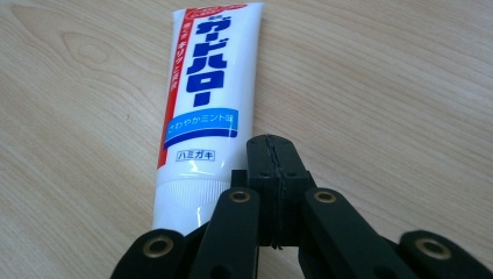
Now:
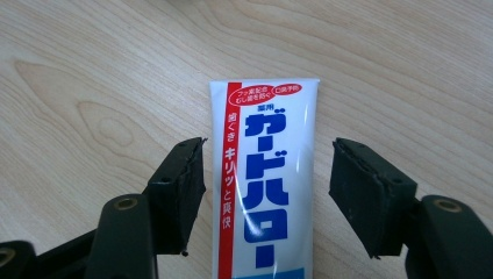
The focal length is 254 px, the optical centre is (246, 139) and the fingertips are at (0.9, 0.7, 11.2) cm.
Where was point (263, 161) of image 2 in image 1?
[209, 46]
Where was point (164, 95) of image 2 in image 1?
[139, 27]
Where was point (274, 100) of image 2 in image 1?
[223, 13]
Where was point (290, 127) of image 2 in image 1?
[233, 25]
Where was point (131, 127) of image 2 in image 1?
[108, 49]
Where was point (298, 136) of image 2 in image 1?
[240, 29]
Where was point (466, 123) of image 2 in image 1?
[395, 41]
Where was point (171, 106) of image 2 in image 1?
[144, 34]
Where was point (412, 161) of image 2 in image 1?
[349, 68]
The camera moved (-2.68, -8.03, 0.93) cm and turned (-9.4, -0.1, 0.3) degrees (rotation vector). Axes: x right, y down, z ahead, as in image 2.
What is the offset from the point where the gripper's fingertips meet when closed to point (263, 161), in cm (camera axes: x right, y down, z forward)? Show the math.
In image 1: (209, 46)
Lens distortion: small
Without the rotation = (209, 46) rotated by (9.4, 0.1, -0.3) degrees = (206, -5)
Parallax in y = -5 − 161 = -166 px
Pixels from centre = -5 − 139 = -144 px
Depth = (focal length × move down − pixels from centre × move ahead) / parallax = (254 × (-8.03) − (-144) × 0.93) / (-166) = (-2039.62 − (-133.92)) / (-166) = -1905.7 / (-166) = 11.5 cm
Right of the camera = (x − centre x) × depth / focal length = (263 − 246) × 11.5 / 254 = 0.8 cm
Down from the camera = (y − centre y) × depth / focal length = (161 − 139) × 11.5 / 254 = 1.0 cm
From the fingertips = (right, down, depth) − fingertips = (0.8, 1.0, 11.5) − (0.9, 0.7, 11.2) = (-0.1, 0.3, 0.3) cm
Would the fingertips close on that exact spot? yes
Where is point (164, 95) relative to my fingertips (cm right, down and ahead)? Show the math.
In image 1: (139, 27)
Lens distortion: small
Without the rotation = (139, 27) rotated by (9.4, 0.1, -0.3) degrees = (129, -26)
Parallax in y = -26 − 95 = -121 px
Pixels from centre = -26 − 139 = -165 px
Depth = (focal length × move down − pixels from centre × move ahead) / parallax = (254 × (-8.03) − (-165) × 0.93) / (-121) = (-2039.62 − (-153.45)) / (-121) = -1886.17 / (-121) = 15.6 cm
Right of the camera = (x − centre x) × depth / focal length = (164 − 246) × 15.6 / 254 = -5.0 cm
Down from the camera = (y − centre y) × depth / focal length = (95 − 139) × 15.6 / 254 = -2.7 cm
From the fingertips = (right, down, depth) − fingertips = (-5.0, -2.7, 15.6) − (0.9, 0.7, 11.2) = (-5.9, -3.4, 4.4) cm
Would the fingertips close on that exact spot? no
